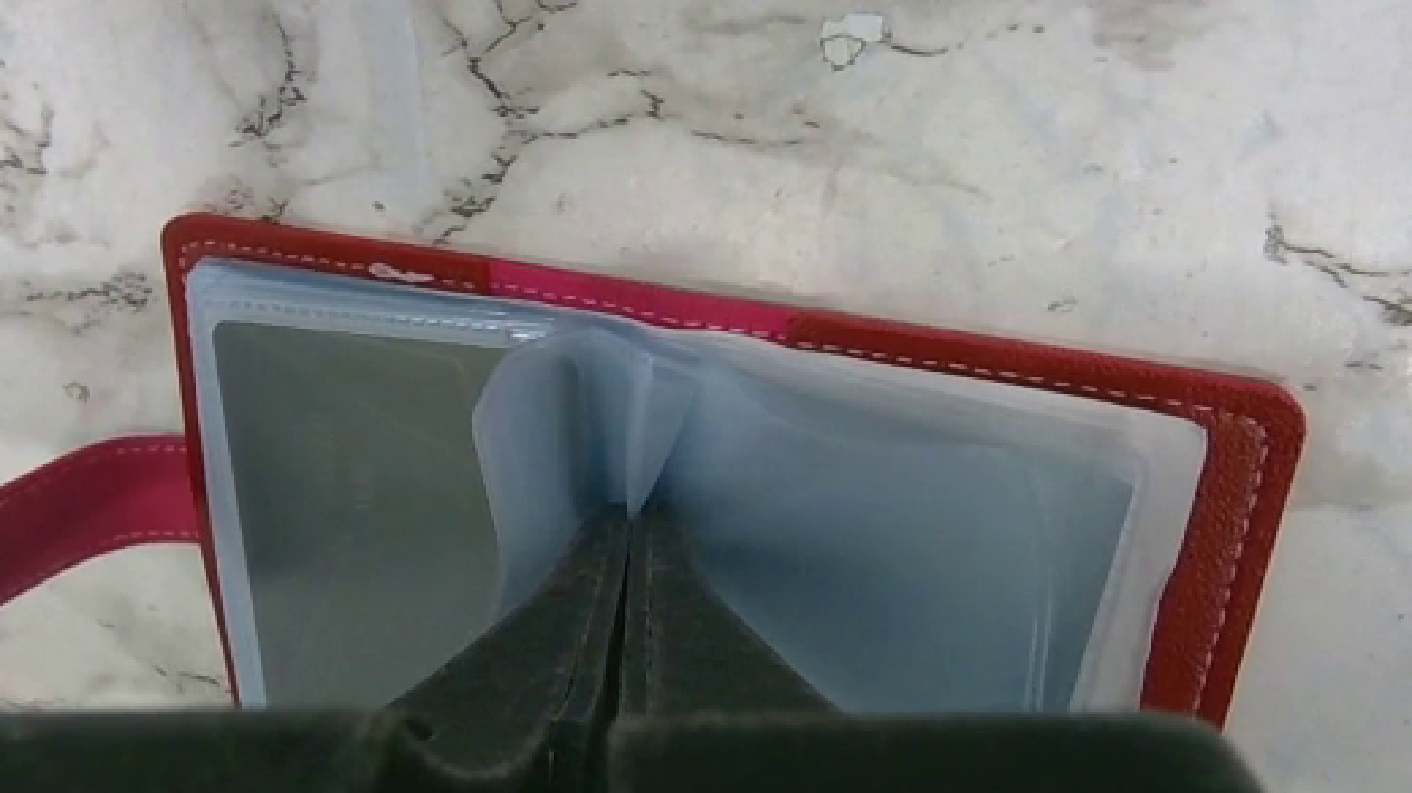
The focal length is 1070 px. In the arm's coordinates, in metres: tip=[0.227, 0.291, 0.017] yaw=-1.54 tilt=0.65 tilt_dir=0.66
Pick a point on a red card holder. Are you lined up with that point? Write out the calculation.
Red card holder: at (104, 498)
Spot straight below the gripper: (653, 513)
Offset right in the image ≈ -0.095 m
Offset up in the image ≈ -0.008 m
Image right, in the arm's axes = (cos(yaw), sin(yaw)) = (cos(-1.54), sin(-1.54)) = (0.031, -1.000)
Image up, in the arm's axes = (-sin(yaw), cos(yaw)) = (1.000, 0.031)
Move = offset right × image right + offset up × image up = -0.095 × (0.031, -1.000) + (-0.008) × (1.000, 0.031) = (-0.011, 0.095) m
Target = tip + move = (0.227, 0.291) + (-0.011, 0.095) = (0.216, 0.386) m
Distance to move = √((-0.011)² + 0.095²) = 0.096 m
Lined up (within 0.02 m)? 0.096 ≥ 0.02, so no
